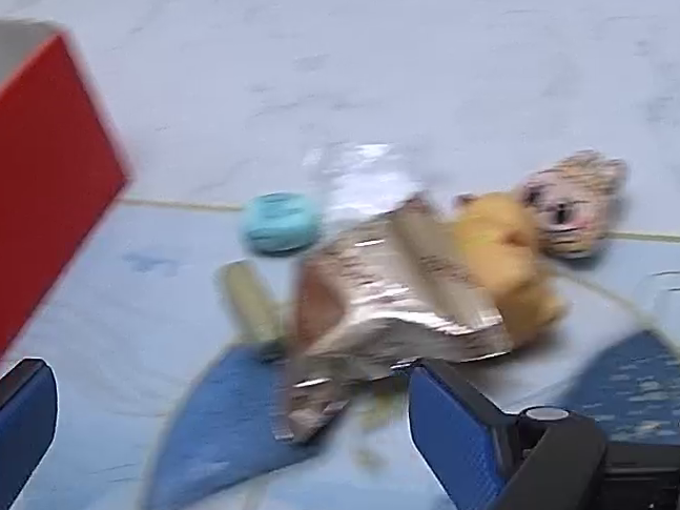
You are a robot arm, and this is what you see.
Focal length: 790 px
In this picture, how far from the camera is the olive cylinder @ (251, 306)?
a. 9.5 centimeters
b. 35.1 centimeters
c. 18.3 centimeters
b. 35.1 centimeters
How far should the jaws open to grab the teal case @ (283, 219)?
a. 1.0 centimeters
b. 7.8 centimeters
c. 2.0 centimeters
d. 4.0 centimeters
d. 4.0 centimeters
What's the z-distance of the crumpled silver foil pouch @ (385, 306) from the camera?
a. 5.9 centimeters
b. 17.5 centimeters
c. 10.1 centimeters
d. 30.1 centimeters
d. 30.1 centimeters
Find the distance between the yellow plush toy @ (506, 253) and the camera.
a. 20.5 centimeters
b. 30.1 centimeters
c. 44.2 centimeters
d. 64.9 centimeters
b. 30.1 centimeters
